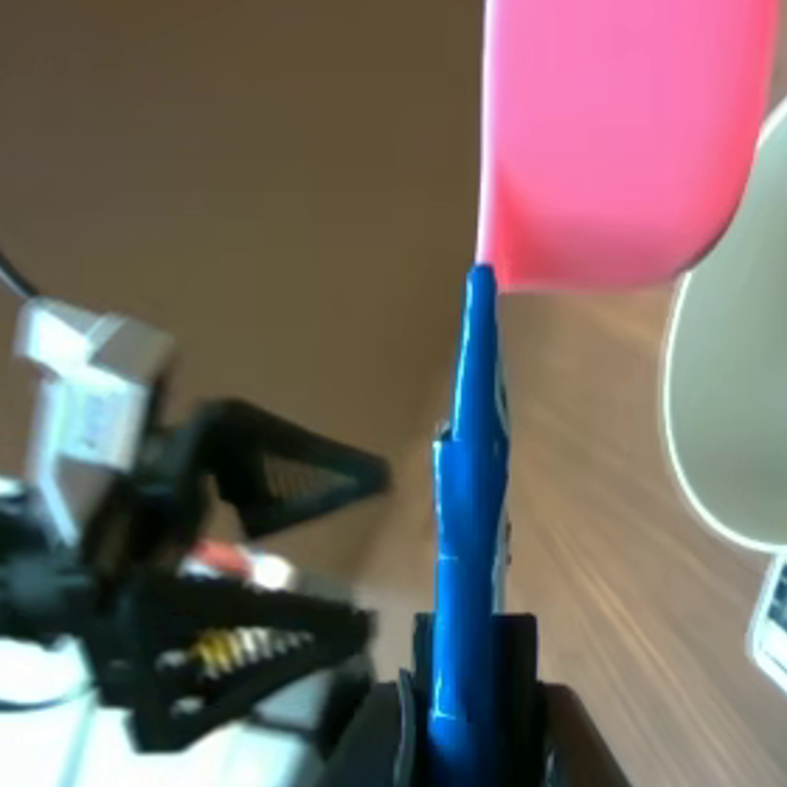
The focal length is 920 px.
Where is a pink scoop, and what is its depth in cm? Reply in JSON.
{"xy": [631, 35], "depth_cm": 12.1}
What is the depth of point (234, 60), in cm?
93.1
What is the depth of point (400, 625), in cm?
89.6
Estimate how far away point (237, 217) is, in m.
0.975
